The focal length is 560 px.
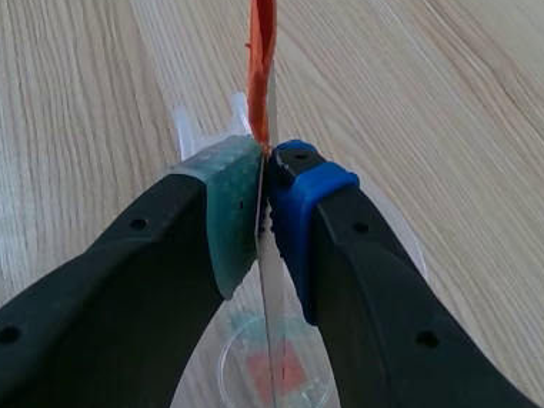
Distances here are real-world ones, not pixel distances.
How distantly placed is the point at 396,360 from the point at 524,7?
33.5 cm

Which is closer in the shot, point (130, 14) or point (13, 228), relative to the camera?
point (13, 228)

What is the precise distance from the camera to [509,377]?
22.5cm

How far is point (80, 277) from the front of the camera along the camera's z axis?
76 mm

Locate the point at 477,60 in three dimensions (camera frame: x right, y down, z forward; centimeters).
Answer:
(12.0, -8.3, 31.1)

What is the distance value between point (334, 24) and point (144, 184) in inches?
5.93

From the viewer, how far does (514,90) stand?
0.298 meters

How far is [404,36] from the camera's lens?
0.325 m

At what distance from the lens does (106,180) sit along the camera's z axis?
287 mm

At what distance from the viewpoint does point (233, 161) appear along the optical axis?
0.111 m

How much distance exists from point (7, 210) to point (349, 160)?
0.169 metres

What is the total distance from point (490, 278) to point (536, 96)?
0.382ft

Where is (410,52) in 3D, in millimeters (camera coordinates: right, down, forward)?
(82, -90, 318)

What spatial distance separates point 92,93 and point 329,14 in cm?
14.8

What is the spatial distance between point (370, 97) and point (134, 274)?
0.242m

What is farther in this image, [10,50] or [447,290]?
[10,50]

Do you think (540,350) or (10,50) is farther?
(10,50)

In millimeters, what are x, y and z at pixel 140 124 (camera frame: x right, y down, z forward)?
(-70, -43, 303)

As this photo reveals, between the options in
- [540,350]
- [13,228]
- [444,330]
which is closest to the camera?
[444,330]

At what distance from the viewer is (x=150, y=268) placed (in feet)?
0.281

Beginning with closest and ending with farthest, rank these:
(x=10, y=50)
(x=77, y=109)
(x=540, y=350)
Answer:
(x=540, y=350) → (x=77, y=109) → (x=10, y=50)

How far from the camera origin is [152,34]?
1.110 feet

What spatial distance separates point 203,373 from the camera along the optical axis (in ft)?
0.774
